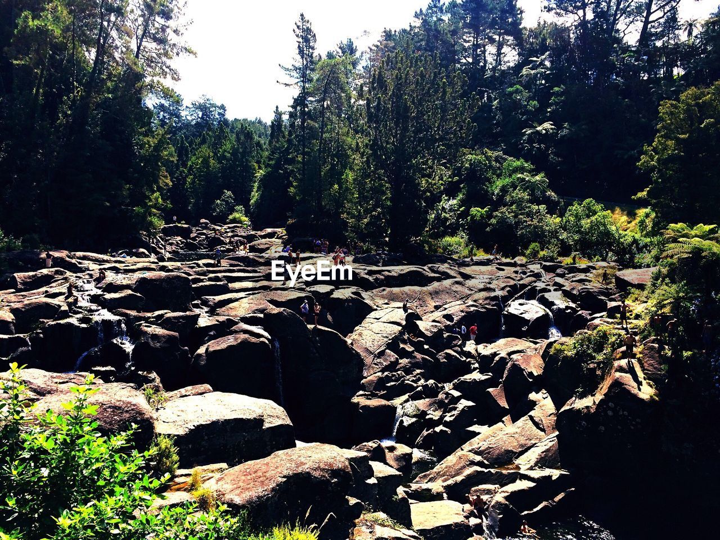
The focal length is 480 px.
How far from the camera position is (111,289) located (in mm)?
21172

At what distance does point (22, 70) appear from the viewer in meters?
39.7

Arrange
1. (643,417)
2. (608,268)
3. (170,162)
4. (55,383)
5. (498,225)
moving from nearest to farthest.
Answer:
(55,383), (643,417), (608,268), (498,225), (170,162)

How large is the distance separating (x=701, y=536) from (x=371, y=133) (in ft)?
122

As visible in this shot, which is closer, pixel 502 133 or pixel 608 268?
pixel 608 268

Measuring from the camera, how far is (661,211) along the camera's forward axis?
35656 mm

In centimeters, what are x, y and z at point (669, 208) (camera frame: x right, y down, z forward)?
(2271, -448, 3528)

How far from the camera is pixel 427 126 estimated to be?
4372 cm

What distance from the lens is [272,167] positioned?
70.6m

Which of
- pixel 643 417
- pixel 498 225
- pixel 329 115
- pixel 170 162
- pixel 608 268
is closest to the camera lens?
pixel 643 417

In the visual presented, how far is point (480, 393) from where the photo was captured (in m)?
21.5

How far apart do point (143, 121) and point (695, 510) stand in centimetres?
5098

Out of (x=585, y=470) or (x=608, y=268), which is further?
(x=608, y=268)

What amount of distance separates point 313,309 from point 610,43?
6379 cm

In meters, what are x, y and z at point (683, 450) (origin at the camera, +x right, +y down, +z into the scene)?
(10.12, 5.66, 15.07)

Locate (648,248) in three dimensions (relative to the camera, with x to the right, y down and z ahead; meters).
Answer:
(23.73, -1.78, 39.53)

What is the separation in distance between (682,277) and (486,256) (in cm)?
2874

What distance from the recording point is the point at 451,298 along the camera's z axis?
1261 inches

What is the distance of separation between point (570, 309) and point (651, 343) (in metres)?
12.4

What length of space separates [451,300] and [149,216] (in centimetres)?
3129

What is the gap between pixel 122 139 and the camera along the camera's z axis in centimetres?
4481

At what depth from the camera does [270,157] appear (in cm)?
7506

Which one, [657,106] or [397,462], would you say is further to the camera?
[657,106]
